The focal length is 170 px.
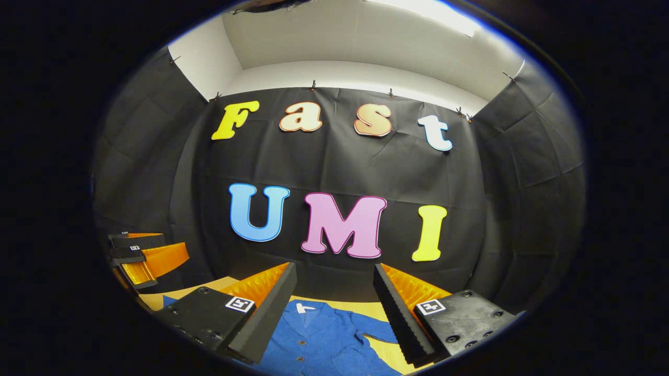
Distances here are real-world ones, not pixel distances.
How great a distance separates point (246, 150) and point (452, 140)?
120.1 cm

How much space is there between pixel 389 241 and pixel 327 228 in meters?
0.287

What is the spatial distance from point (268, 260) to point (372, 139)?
2.833 feet

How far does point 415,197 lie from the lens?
738mm

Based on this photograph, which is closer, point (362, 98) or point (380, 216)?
point (380, 216)

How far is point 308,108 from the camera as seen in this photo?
858mm

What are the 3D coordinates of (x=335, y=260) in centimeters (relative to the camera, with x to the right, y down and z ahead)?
(-0.2, 34.6, 69.0)

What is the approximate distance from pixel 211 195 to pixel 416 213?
107.7 cm

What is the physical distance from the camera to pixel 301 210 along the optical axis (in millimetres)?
734

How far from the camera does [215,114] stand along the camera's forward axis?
807 mm

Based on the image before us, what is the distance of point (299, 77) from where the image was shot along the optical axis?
1067mm

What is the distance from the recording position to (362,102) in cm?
88.1

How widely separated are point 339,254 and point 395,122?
2.755 feet

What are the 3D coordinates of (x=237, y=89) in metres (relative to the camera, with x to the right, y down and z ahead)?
(-0.854, -1.014, 0.994)

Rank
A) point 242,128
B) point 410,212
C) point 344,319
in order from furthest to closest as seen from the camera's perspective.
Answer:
point 242,128, point 410,212, point 344,319

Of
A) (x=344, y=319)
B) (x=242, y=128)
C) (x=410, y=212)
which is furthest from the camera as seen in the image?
(x=242, y=128)

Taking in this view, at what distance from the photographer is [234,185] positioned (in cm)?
75.2

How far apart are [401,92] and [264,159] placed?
107.9 cm

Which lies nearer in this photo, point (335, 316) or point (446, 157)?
point (335, 316)

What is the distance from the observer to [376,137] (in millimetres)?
818

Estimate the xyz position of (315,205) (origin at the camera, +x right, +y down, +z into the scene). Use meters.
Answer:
(-0.092, 0.066, 0.730)

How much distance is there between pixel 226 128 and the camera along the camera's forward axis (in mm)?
794

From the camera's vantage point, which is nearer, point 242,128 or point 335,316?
point 335,316
